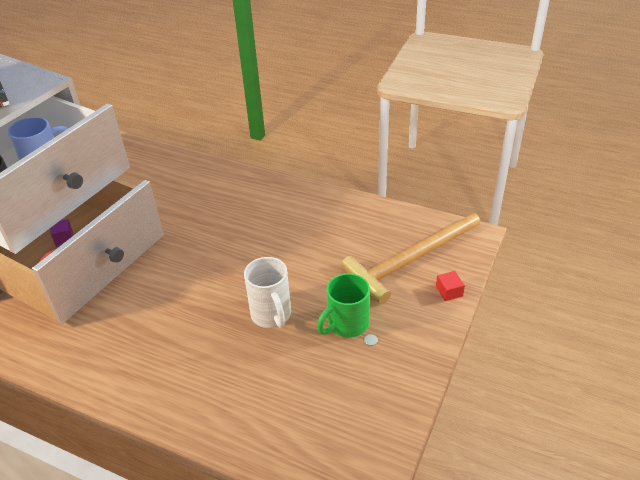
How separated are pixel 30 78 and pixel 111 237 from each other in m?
0.315

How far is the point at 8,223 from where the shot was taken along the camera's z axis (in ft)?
3.356

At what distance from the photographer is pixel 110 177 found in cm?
117.8

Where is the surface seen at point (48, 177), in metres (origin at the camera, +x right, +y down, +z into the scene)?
(-0.431, -0.099, 1.059)

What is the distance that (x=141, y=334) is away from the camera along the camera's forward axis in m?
1.130

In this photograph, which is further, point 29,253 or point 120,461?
point 120,461

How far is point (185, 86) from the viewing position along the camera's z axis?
9.704 feet

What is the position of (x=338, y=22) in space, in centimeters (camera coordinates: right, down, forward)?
(9.4, -110.0, 337.2)

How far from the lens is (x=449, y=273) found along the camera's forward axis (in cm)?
116.6

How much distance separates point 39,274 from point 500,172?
4.603 ft

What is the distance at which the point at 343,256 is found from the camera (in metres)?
1.250

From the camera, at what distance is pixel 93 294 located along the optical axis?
46.38 inches

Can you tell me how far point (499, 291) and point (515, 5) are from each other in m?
2.045

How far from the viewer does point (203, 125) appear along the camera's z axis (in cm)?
272.0

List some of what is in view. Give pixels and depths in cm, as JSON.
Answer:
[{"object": "hammer", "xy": [406, 257], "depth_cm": 120.9}, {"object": "block", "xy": [61, 232], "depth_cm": 126.1}]

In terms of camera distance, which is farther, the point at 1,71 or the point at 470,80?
the point at 470,80

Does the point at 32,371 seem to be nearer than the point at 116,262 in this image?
Yes

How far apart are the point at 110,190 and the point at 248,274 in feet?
1.204
